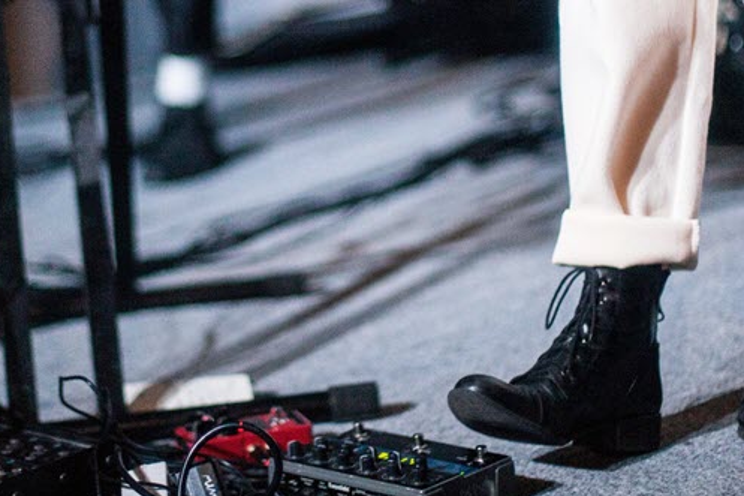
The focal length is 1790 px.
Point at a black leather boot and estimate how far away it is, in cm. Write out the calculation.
Location: (583, 372)
Opposite edges: (502, 438), (666, 279)
Apparent span = √((666 − 502)² + (438 − 279)²) = 228 px
Real span ≈ 27.0 cm
Depth = focal length × real span ÷ apparent span = 1790 × 27.0 ÷ 228 = 212.0 cm
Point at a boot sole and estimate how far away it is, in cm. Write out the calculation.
Location: (538, 433)
Opposite edges: (448, 406), (659, 442)
Apparent span = √((659 − 448)² + (442 − 406)²) = 214 px
Real span ≈ 24.5 cm
Depth = focal length × real span ÷ apparent span = 1790 × 24.5 ÷ 214 = 204.9 cm
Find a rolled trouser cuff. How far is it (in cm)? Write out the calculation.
Location: (624, 240)
Opposite edges: (559, 239), (696, 243)
Apparent span = √((696 − 559)² + (243 − 239)²) = 137 px
Real span ≈ 16.2 cm
Depth = focal length × real span ÷ apparent span = 1790 × 16.2 ÷ 137 = 211.7 cm
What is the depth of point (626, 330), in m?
2.115
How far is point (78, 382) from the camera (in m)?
2.726
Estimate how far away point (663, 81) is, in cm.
207.6
